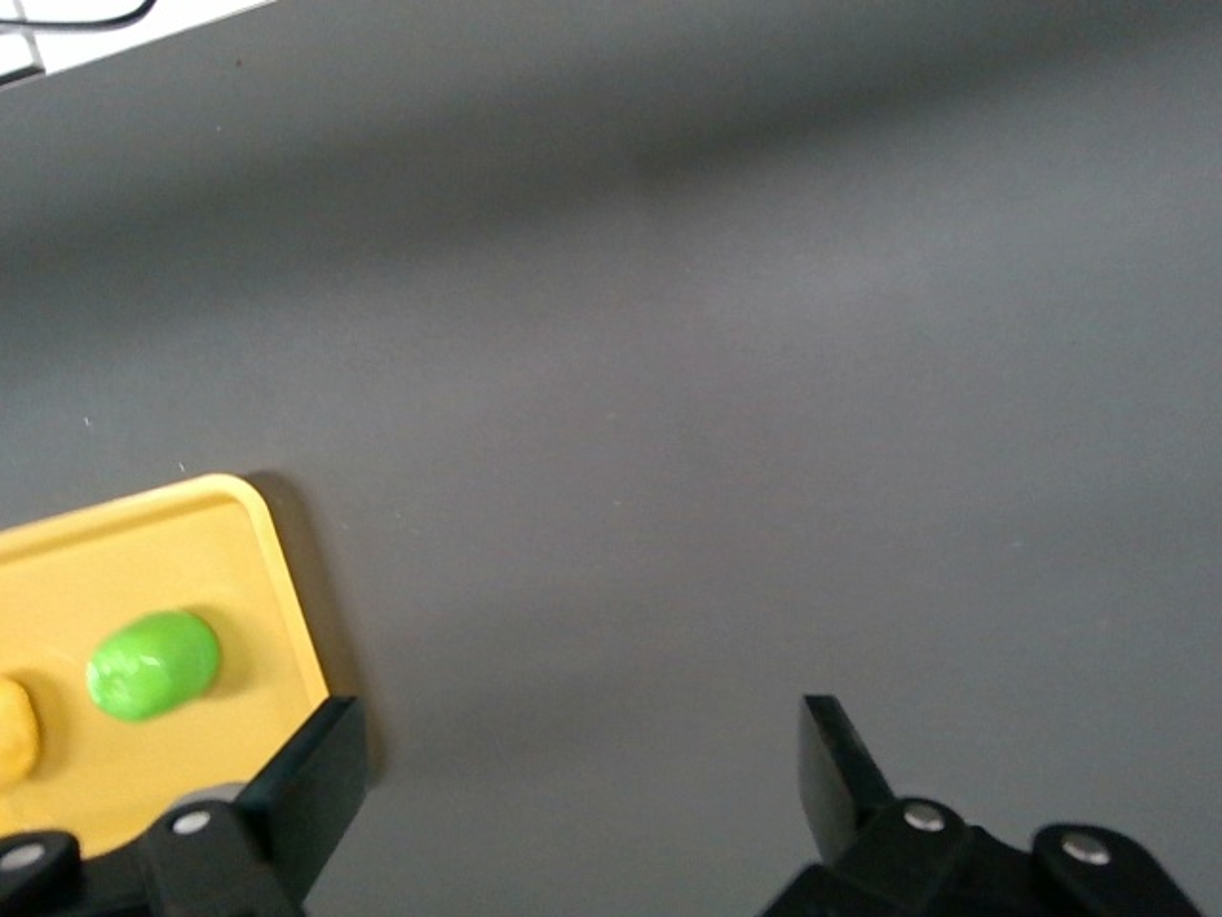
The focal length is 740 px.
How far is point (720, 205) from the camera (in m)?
0.51
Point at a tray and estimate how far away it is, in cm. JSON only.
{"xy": [172, 545], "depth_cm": 56.5}
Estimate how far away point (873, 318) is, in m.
0.52
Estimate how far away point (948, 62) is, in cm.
49.5
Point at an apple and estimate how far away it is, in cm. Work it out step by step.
Location: (153, 663)
Opposite edges: (132, 624), (173, 708)
Apparent size = √((173 - 132)² + (708 - 624)²) = 93 px
Real size ≈ 6.7 cm
Distance = focal length × real size / apparent size = 740 × 6.7 / 93 = 53.3 cm
